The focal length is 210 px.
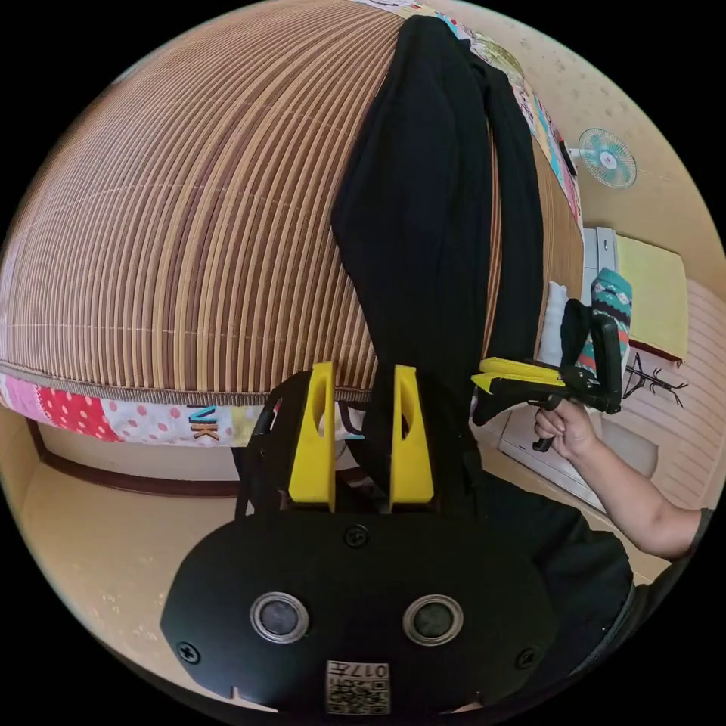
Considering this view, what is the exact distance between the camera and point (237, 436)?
0.172 metres

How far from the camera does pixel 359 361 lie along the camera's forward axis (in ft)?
0.663

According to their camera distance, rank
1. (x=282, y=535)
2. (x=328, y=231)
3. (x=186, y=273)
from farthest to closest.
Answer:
(x=328, y=231), (x=186, y=273), (x=282, y=535)

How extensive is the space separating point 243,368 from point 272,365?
2.3 cm

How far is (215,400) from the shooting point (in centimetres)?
14.5

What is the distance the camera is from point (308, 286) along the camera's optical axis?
0.521 ft

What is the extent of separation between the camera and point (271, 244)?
0.438 ft

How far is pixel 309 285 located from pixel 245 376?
3.51 inches

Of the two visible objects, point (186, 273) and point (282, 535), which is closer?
point (282, 535)

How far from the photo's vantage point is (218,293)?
12.6 cm

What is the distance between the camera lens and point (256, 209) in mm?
117

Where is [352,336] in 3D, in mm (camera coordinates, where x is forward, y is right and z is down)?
(191, -13, -31)

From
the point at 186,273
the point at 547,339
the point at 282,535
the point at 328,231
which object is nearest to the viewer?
the point at 282,535

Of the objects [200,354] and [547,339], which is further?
[547,339]

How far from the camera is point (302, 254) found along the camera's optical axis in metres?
0.148

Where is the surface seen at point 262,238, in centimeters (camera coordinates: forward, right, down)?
(12.9, -7.7, -9.8)

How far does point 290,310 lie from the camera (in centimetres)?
15.8

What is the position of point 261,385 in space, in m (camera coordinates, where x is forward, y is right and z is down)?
(0.162, -0.086, 0.012)

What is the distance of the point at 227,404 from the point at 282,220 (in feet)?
0.496

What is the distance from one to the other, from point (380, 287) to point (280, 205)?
0.350 ft

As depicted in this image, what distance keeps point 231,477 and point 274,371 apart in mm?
1200

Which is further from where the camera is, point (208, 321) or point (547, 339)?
point (547, 339)

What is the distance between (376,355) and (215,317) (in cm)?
14.0
